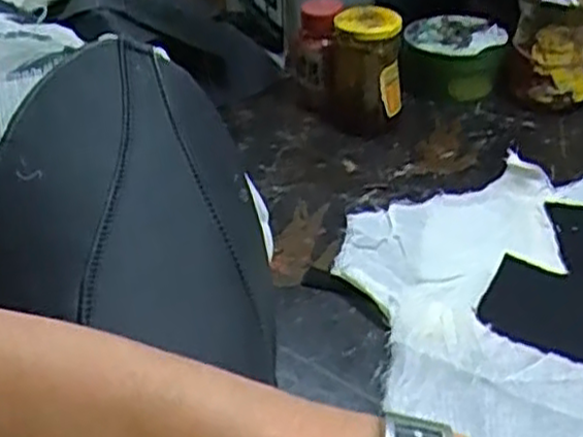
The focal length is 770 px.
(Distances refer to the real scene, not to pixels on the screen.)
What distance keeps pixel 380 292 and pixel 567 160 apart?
0.243m

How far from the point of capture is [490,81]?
0.711 m

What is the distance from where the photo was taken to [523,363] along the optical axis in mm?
445

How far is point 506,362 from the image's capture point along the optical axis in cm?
44.3

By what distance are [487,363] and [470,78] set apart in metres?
0.344

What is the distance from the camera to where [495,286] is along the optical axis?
488 mm

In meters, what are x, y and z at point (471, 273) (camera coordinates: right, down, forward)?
(0.119, 0.037, 0.519)

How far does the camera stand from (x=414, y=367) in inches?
17.55

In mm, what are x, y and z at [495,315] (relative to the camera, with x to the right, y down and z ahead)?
(122, 58, 467)

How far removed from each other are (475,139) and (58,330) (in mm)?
495

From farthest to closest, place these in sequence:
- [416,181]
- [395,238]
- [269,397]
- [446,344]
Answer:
[416,181] > [395,238] > [446,344] > [269,397]

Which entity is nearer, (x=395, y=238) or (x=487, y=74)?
(x=395, y=238)

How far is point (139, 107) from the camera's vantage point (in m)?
0.348

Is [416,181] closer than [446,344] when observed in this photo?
No

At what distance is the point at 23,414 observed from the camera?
0.219 m

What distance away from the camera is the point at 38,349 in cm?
23.6

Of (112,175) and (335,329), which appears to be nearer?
(112,175)

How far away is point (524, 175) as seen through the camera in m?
0.582

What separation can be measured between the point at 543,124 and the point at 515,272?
9.23 inches

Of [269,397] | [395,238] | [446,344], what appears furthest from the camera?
[395,238]

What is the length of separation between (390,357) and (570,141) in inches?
12.33

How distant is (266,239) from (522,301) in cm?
17.2

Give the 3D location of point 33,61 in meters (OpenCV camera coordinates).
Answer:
(-0.138, -0.084, 0.407)
